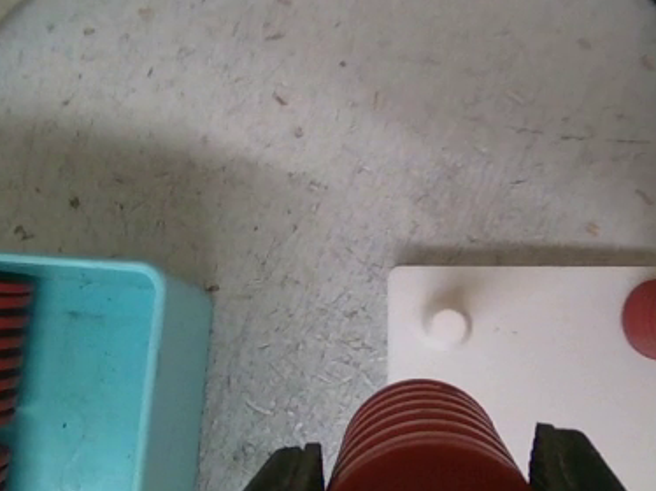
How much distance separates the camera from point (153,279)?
~19.9 cm
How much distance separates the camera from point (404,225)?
~26.3 cm
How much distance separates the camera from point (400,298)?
~26.0 cm
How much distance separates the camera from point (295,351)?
~26.4 cm
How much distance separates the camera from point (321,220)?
~26.6 cm
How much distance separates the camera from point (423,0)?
~26.7 cm
